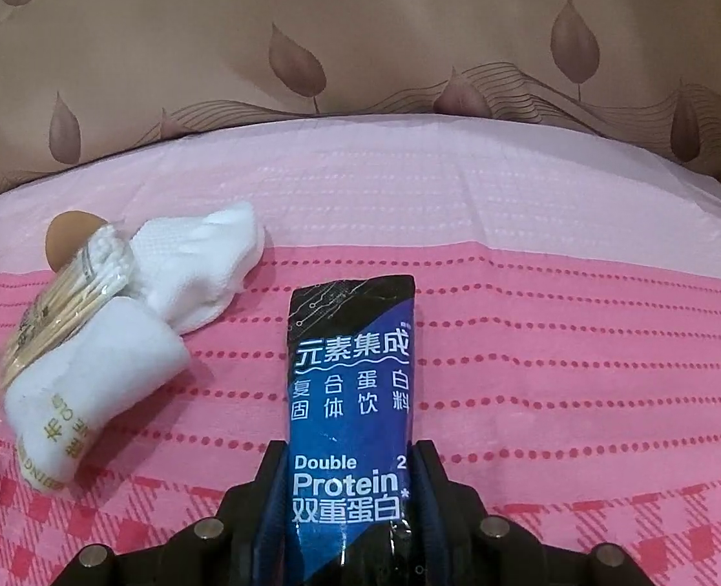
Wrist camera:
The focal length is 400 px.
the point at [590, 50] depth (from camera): 289 mm
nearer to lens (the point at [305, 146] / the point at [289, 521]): the point at [289, 521]
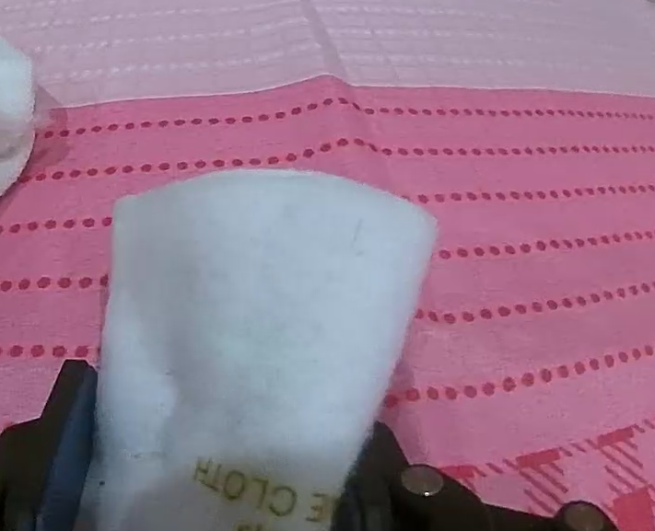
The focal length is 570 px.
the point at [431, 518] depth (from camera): 75 mm
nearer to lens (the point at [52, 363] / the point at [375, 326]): the point at [375, 326]
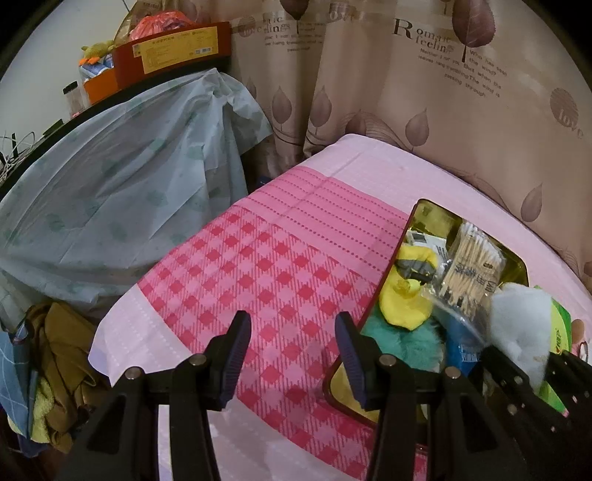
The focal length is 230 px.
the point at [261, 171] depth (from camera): 794 mm
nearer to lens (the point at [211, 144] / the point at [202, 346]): the point at [202, 346]
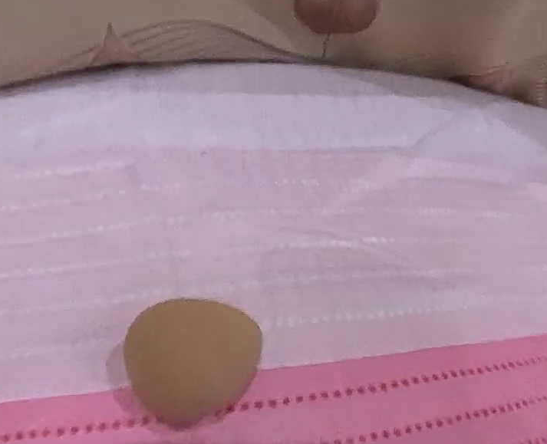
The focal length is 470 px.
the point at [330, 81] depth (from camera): 315 mm
